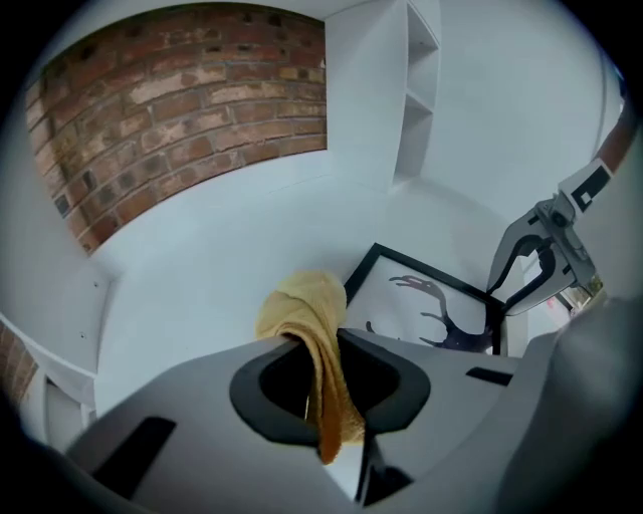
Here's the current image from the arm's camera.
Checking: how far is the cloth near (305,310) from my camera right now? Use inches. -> The depth is 3.9 in.
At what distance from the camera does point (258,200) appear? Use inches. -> Its depth is about 13.4 in.
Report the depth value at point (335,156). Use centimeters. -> Looks like 41.9 cm.
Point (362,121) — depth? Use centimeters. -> About 29.9 cm from the camera.
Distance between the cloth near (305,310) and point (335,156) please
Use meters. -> Estimated: 0.475 m.
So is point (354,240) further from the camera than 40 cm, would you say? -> No
